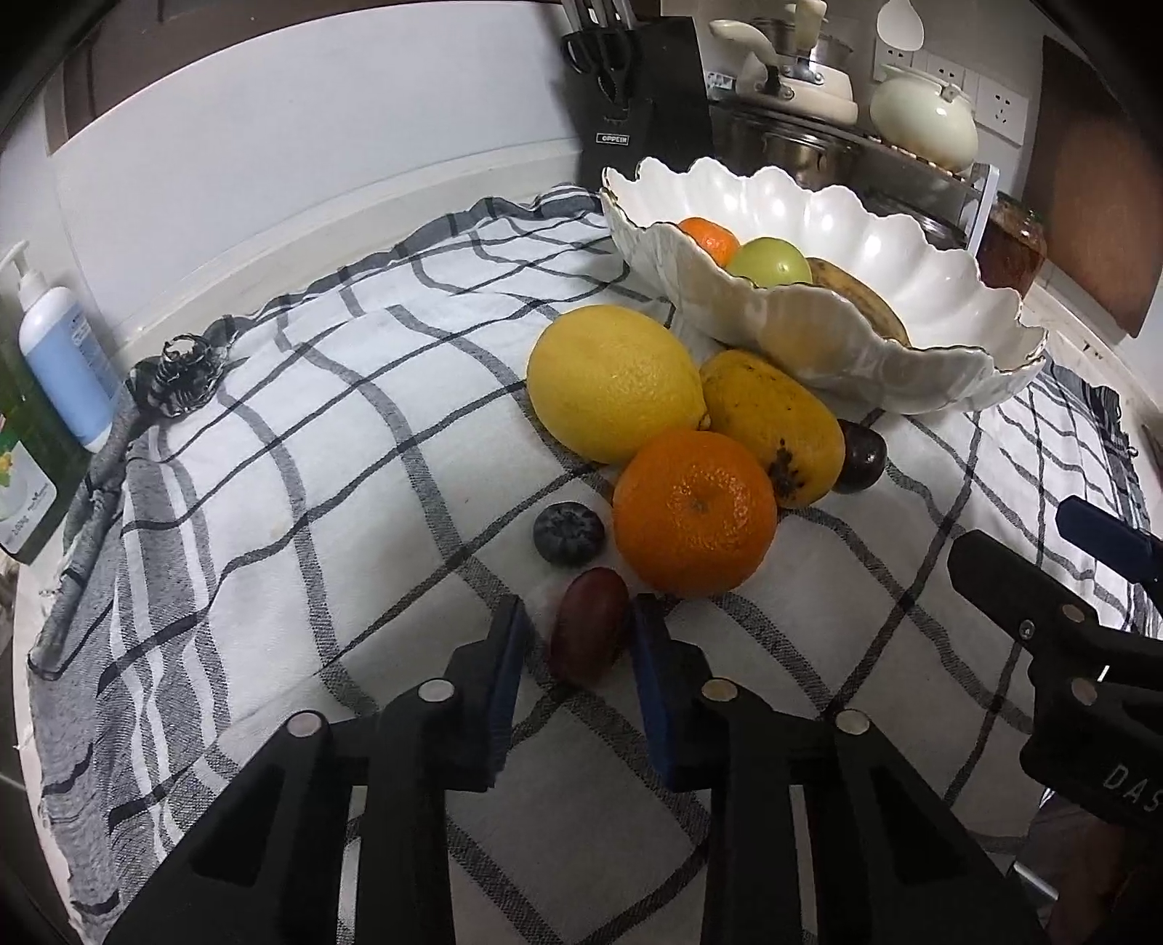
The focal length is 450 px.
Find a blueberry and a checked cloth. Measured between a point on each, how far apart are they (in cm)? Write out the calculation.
Blueberry: pixel (567, 529), depth ≈ 13.6 cm
Checked cloth: pixel (300, 543), depth ≈ 14.6 cm
Gap in the image plane ≈ 10.2 cm
Depth gap = 14.6 − 13.6 = 1.0 cm
Straight-line distance = √(gap in the image plane² + depth gap²) = √(10.2² + 1.0²) = 10.2 cm
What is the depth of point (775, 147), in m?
0.398
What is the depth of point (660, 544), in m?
0.112
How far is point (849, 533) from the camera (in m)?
0.144
